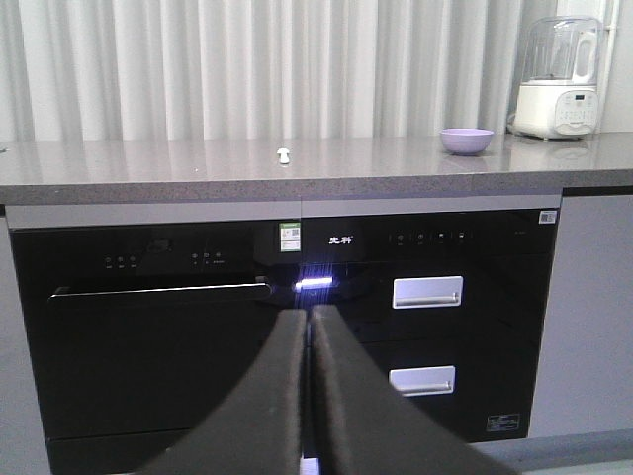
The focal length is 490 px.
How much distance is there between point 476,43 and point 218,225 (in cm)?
108.6

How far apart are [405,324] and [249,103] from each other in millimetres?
846

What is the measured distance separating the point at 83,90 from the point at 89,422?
969mm

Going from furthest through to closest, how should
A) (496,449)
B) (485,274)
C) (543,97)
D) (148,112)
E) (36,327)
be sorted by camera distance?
(148,112)
(543,97)
(496,449)
(485,274)
(36,327)

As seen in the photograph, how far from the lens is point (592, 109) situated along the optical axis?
147.3cm

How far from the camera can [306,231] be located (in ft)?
3.433

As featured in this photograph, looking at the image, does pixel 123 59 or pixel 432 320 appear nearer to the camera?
pixel 432 320

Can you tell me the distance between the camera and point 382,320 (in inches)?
44.59

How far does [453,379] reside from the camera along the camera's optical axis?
120.5cm

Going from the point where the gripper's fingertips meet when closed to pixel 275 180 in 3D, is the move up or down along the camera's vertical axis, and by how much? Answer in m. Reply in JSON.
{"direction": "up", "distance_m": 0.103}

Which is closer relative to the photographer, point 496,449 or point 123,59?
point 496,449

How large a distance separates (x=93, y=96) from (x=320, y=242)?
0.949 metres

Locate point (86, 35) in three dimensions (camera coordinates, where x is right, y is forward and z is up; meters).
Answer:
(-0.661, 1.481, 0.545)

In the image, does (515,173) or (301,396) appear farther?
(515,173)

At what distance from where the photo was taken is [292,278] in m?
1.074

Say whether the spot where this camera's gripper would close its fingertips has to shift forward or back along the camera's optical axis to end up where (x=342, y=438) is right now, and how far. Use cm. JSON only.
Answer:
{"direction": "back", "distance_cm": 5.5}

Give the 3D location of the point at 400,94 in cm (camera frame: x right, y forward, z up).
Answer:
(30.6, 160.5, 39.8)

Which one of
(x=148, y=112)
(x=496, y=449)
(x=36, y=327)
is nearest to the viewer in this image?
(x=36, y=327)

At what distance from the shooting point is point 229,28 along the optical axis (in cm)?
152.6

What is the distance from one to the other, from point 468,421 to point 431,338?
0.268 metres

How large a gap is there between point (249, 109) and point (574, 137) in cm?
99.9

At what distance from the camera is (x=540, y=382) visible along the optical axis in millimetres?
1237

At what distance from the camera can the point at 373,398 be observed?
0.254ft

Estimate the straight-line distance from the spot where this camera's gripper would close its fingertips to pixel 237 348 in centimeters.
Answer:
102.8

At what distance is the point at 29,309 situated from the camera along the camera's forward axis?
3.315 ft

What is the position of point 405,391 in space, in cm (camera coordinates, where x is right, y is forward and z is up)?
(24.0, 119.7, -42.6)

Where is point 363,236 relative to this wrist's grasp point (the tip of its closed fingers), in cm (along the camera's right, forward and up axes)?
(12.4, 94.5, -1.3)
